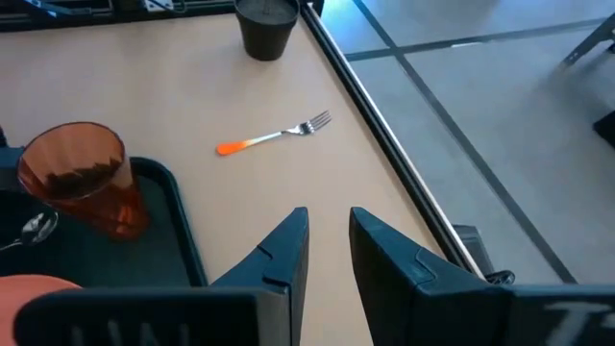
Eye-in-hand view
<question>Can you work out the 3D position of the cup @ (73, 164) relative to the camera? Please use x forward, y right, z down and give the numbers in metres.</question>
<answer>(0.336, -0.254, -0.010)</answer>
